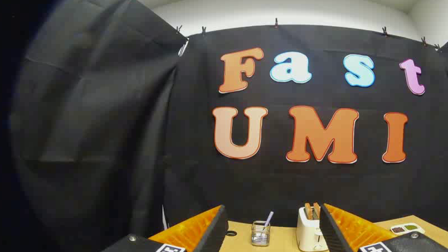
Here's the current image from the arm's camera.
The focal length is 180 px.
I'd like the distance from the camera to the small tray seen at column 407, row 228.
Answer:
Roughly 35.3 cm
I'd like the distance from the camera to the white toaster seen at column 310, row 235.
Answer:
Roughly 44.1 cm
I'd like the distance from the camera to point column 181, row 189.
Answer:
Roughly 96.2 cm
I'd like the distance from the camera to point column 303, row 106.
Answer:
Roughly 81.0 cm
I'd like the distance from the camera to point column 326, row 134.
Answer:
Roughly 74.0 cm
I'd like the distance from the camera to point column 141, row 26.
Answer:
Roughly 89.0 cm
